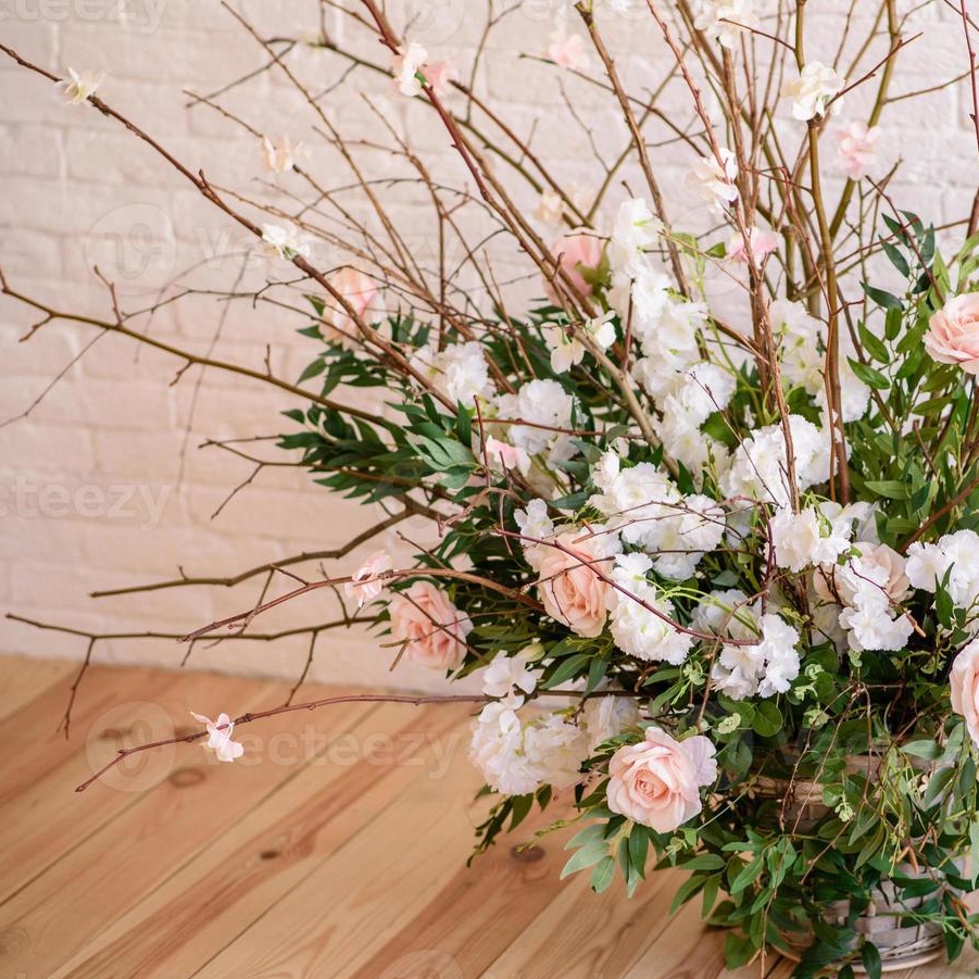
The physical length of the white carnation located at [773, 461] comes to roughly 0.09m.
